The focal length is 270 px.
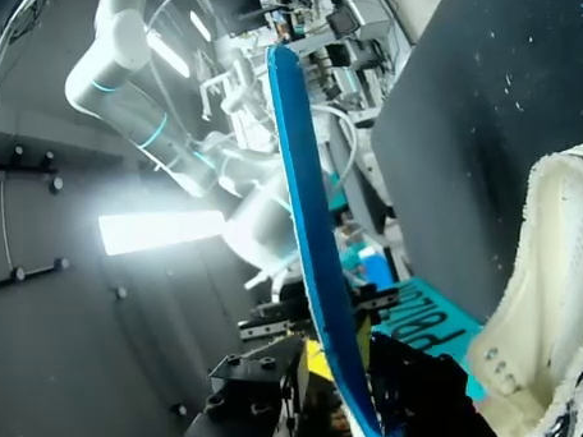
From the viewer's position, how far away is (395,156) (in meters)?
0.500

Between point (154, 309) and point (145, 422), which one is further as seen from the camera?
point (154, 309)

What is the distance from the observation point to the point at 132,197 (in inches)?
105.70

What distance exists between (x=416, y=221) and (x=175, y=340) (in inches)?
126.43

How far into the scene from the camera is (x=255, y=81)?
1645 millimetres

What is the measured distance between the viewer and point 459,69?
185mm

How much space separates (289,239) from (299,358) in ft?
0.946

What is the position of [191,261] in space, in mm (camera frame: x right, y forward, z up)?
(-1476, 3721, -589)

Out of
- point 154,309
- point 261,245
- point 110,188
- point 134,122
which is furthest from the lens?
point 154,309

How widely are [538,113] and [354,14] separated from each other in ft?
6.101

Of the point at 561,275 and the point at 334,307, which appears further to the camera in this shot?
the point at 561,275

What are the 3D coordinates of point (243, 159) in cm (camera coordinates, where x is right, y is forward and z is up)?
(-9.2, 49.9, 11.2)

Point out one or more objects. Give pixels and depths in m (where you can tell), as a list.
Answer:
- insole [306, 183]: 0.089 m
- shoe [572, 298]

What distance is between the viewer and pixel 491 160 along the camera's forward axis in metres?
0.190

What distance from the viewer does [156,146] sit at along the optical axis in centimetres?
55.4

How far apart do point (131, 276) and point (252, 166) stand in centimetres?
271.2

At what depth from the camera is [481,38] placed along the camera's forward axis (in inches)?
5.33

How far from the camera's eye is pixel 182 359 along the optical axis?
9.144 feet
